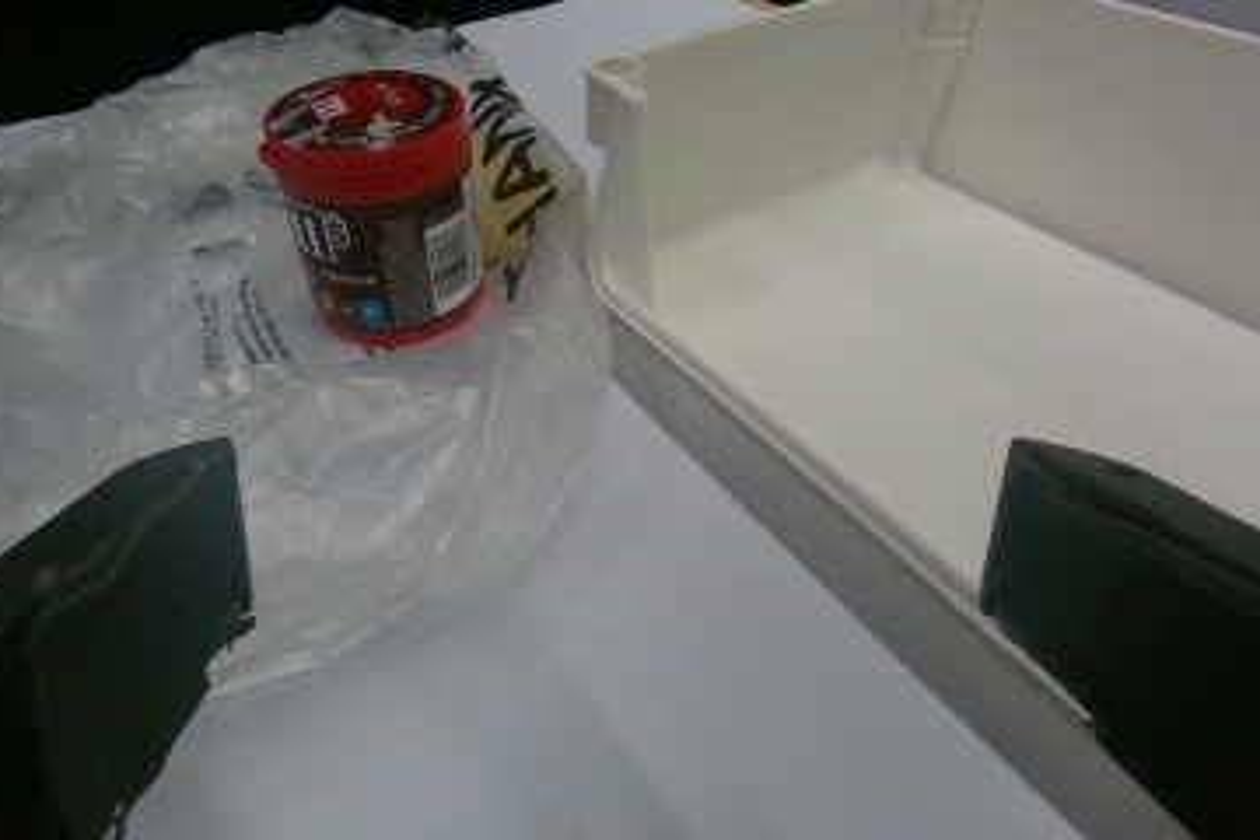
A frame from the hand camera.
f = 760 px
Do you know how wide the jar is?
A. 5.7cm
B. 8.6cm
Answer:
A
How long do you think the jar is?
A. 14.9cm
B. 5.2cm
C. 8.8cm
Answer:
C
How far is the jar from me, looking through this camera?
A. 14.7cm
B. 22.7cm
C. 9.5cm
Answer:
B
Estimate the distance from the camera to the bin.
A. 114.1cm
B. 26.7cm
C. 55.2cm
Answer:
B
